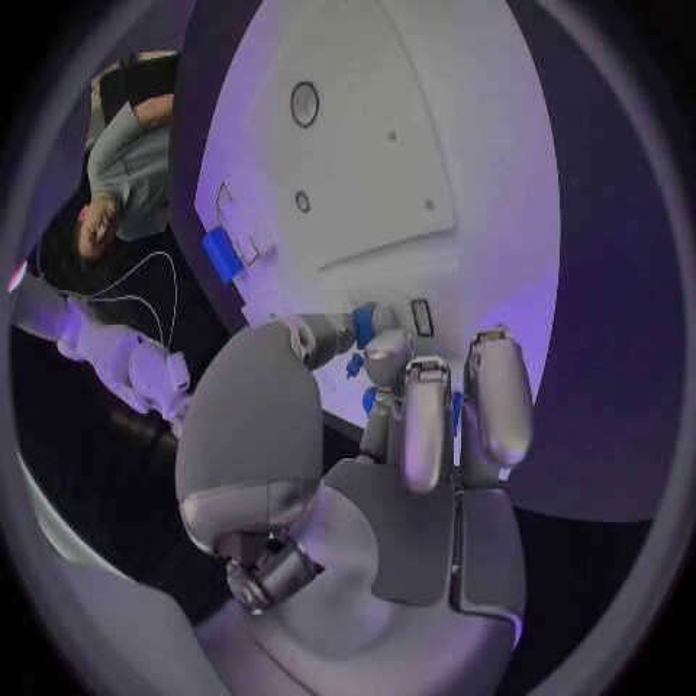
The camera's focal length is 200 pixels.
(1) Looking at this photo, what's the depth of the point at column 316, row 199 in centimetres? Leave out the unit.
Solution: 10.8
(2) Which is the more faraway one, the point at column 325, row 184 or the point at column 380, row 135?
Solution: point at column 325, row 184
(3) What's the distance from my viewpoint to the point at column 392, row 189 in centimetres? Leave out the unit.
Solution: 8.1
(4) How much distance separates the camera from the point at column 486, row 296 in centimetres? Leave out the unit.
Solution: 8.6
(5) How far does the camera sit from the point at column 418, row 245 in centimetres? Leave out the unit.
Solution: 9.5
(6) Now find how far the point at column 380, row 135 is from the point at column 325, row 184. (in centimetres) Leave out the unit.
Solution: 4.1
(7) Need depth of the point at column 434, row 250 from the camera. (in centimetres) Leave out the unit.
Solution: 9.1
